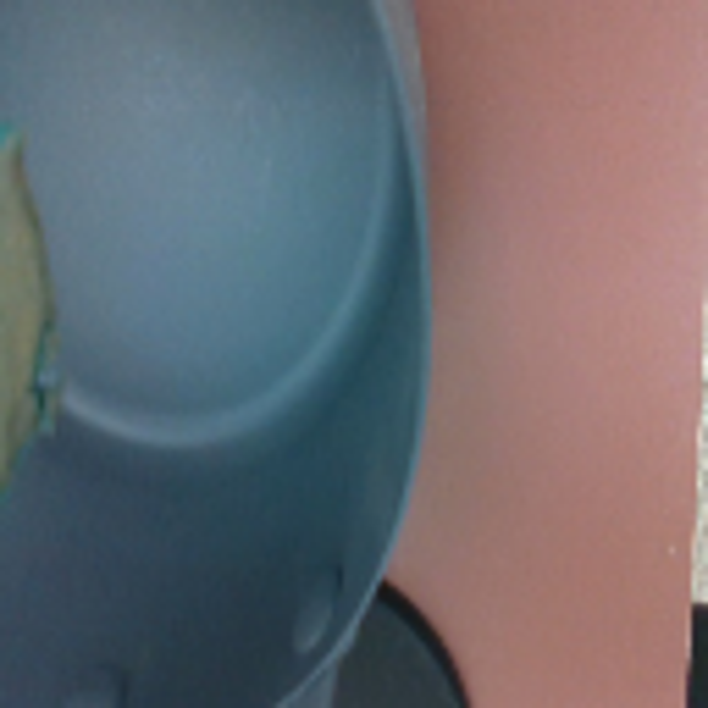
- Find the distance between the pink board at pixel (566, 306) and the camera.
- ~160 millimeters
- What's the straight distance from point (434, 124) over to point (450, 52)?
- ~11 millimeters
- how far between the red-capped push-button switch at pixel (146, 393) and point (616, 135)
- No red-capped push-button switch in view, so I can't say.
